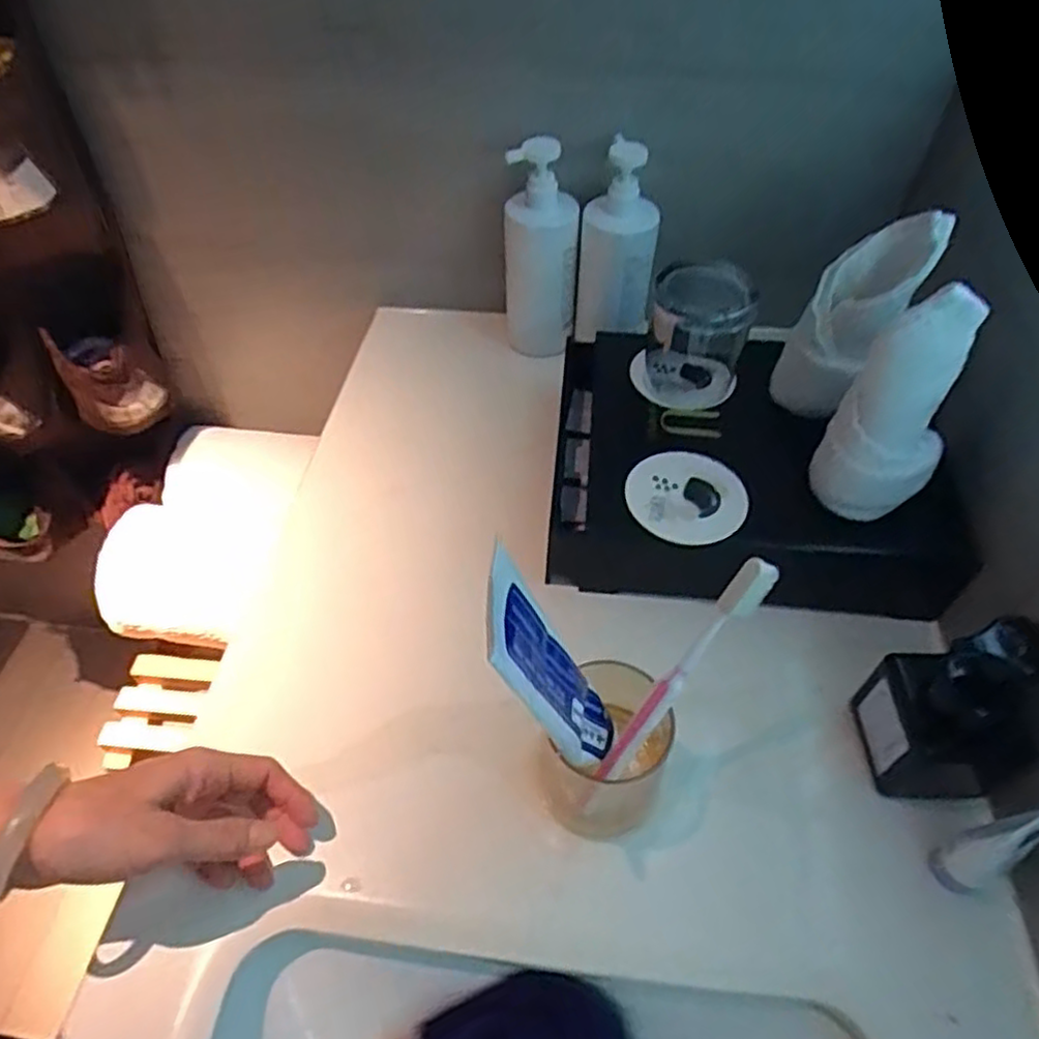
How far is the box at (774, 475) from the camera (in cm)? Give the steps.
Edges: (551, 499), (975, 538)
Real span parallel to the image plane ≈ 33.3 cm
Apparent span = √((975 - 551)² + (538 - 499)²) = 426 px
Focal length ≈ 710 px
Depth = focal length · real span / apparent span = 710 · 33.3 / 426 = 55.5 cm
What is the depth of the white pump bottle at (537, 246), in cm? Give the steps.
Edges: (541, 135), (541, 358)
Real span parallel to the image plane ≈ 20.2 cm
Apparent span = 358 - 135 = 223 px
Depth = focal length · real span / apparent span = 710 · 20.2 / 223 = 64.3 cm
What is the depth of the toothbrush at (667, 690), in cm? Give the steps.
Edges: (769, 562), (605, 782)
Real span parallel to the image plane ≈ 14.8 cm
Apparent span = √((769 - 605)² + (782 - 562)²) = 274 px
Depth = focal length · real span / apparent span = 710 · 14.8 / 274 = 38.4 cm
